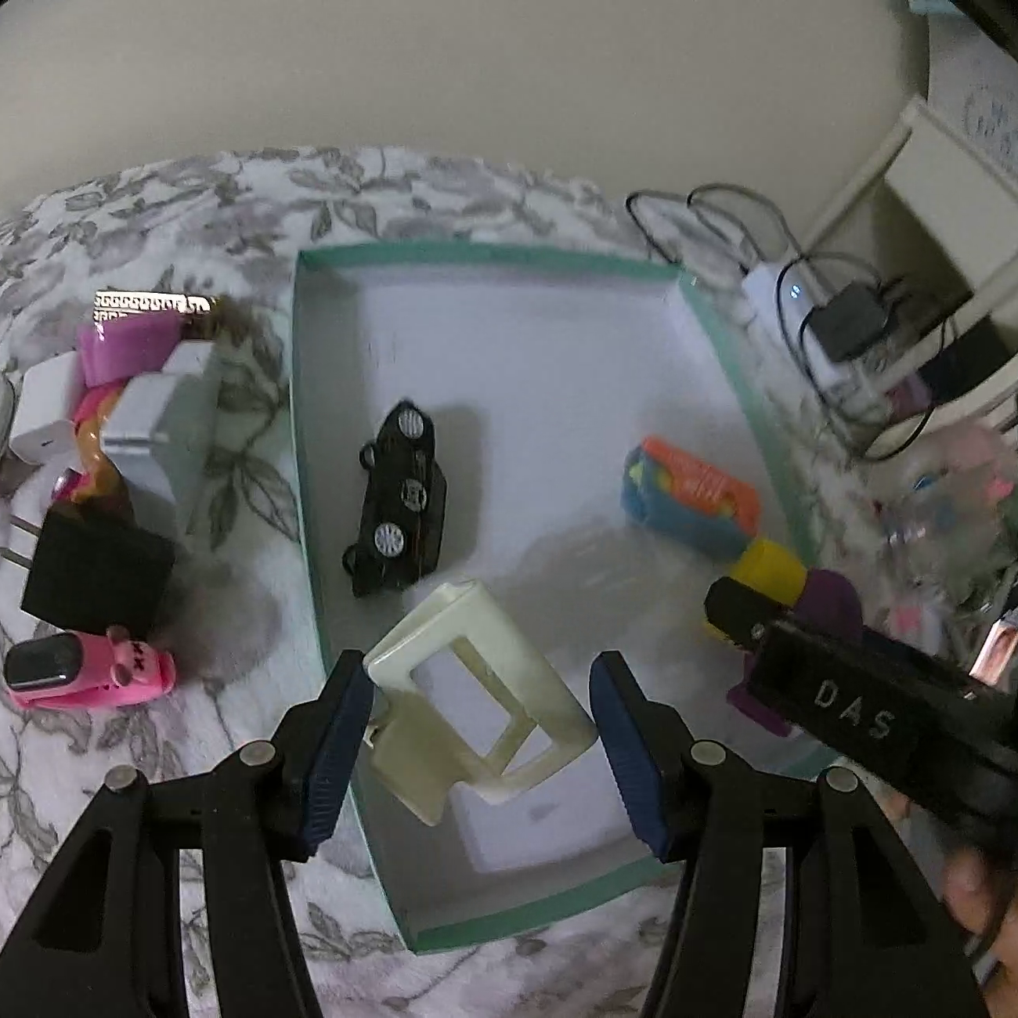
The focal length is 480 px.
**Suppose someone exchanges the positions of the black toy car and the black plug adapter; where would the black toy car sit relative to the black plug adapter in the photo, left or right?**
left

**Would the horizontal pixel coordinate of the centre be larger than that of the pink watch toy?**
yes

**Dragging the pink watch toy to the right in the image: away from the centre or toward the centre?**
toward the centre

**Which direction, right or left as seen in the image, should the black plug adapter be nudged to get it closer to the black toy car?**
right

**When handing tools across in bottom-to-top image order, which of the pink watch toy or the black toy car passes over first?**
the pink watch toy

